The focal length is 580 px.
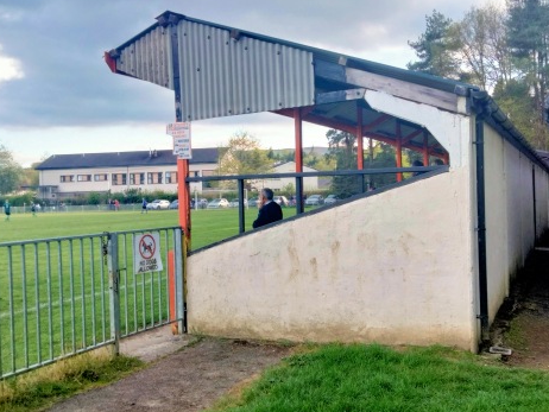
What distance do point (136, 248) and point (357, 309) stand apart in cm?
256

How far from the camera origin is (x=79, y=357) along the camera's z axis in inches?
225

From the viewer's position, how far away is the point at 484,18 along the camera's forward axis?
41.5 meters

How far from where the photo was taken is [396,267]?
6.32 m

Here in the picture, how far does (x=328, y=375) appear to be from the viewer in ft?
16.6

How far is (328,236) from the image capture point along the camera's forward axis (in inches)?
260

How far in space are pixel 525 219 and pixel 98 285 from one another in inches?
385

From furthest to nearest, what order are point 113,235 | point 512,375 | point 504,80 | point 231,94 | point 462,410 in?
point 504,80 > point 231,94 > point 113,235 > point 512,375 > point 462,410

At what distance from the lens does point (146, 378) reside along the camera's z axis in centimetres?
559

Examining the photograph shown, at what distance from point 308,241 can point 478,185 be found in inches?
79.0

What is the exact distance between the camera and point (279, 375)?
17.2 feet

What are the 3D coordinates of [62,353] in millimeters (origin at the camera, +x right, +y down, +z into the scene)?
(-2063, 1433, 5723)

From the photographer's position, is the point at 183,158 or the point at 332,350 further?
the point at 183,158

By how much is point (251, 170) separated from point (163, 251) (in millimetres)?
49266

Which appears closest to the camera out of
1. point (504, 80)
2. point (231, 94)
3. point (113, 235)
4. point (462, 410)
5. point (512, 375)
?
point (462, 410)

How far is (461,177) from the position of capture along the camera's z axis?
598 centimetres

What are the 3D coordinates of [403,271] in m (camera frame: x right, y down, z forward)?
(1.39, 0.71, 6.29)

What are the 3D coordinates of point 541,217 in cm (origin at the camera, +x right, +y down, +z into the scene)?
(914, 41, 1983)

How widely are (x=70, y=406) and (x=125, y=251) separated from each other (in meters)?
1.99

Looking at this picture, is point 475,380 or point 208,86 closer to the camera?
point 475,380

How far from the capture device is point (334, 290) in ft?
21.6

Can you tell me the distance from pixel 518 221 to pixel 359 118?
5.17 metres

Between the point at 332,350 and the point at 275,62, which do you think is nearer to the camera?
the point at 332,350
